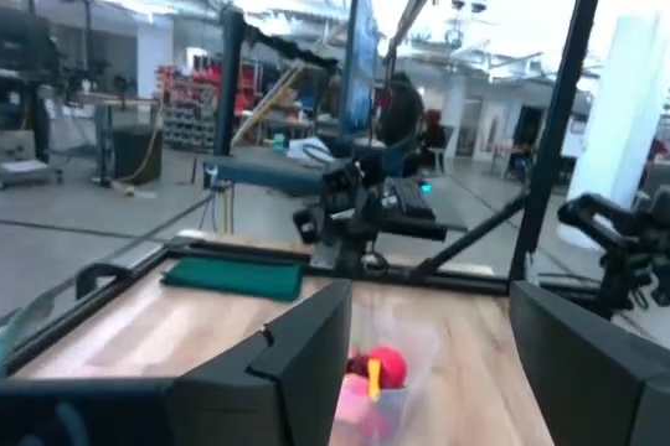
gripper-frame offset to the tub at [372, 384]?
3.6cm to the left; 25.9cm down; 26.0cm forward

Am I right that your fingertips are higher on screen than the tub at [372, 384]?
yep

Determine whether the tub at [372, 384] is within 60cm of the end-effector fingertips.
yep

